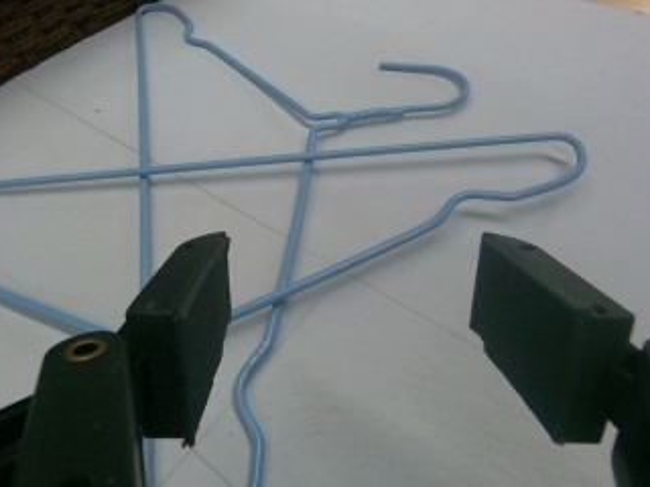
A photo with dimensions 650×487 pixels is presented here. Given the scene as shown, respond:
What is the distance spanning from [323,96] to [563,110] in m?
0.139

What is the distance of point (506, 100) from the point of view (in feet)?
0.862

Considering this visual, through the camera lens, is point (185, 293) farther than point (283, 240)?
No

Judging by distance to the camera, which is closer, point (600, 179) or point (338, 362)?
point (338, 362)

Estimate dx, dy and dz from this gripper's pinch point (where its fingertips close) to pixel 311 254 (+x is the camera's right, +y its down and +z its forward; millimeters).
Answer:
(-12, -3, 88)

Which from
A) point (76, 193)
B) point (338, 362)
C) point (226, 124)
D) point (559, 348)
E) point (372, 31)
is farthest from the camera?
point (372, 31)

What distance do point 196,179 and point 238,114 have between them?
57 mm

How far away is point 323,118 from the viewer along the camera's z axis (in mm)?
260

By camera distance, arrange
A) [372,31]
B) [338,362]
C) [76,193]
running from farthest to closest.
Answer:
[372,31] → [76,193] → [338,362]

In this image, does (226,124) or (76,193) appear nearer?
(76,193)

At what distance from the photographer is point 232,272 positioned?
0.197 m

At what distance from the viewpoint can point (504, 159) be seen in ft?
0.765

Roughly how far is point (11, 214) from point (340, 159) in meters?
0.176

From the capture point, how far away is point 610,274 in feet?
0.617

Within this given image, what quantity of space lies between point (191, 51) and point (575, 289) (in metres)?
0.312

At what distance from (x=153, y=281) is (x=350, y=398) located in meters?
0.104

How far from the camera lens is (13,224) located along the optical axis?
22.1 cm

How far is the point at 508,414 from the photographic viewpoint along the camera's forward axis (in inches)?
6.11

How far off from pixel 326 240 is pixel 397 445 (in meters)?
0.092

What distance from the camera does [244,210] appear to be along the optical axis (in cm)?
21.9

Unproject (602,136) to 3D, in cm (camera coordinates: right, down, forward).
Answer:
(14.9, -5.7, 24.0)

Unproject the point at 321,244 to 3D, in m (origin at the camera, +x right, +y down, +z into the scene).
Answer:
(-0.001, 0.001, 0.204)

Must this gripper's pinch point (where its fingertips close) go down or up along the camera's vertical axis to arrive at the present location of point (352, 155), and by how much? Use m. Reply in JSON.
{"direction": "up", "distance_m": 0.056}

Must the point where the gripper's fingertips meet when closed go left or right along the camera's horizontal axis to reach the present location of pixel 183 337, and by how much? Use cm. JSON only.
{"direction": "left", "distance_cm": 2.8}

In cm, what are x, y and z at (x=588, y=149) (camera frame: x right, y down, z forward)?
(13.8, -5.0, 23.5)

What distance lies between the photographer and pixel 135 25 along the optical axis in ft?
1.121

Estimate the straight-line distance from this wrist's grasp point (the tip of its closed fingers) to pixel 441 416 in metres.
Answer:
0.077
